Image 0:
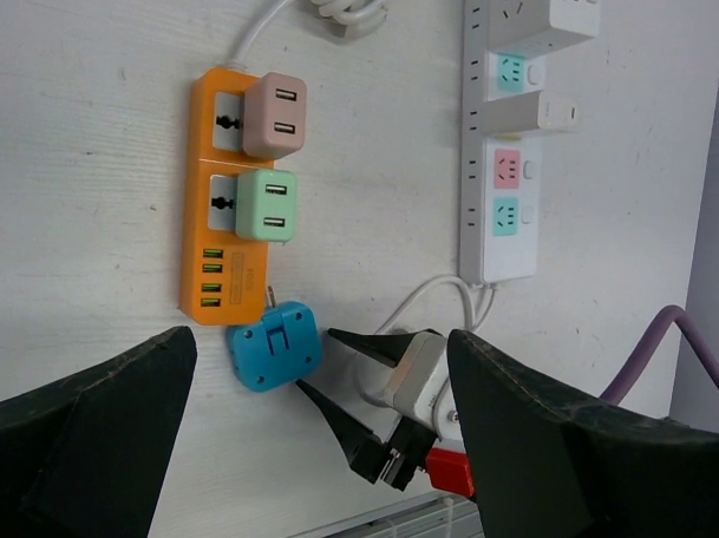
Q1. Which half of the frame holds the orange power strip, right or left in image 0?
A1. left

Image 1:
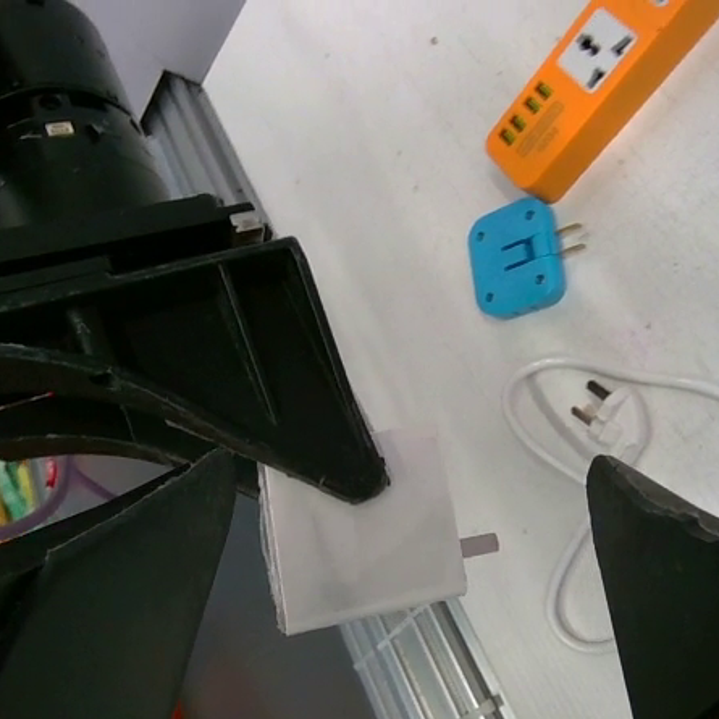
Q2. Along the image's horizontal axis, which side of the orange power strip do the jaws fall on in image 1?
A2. left

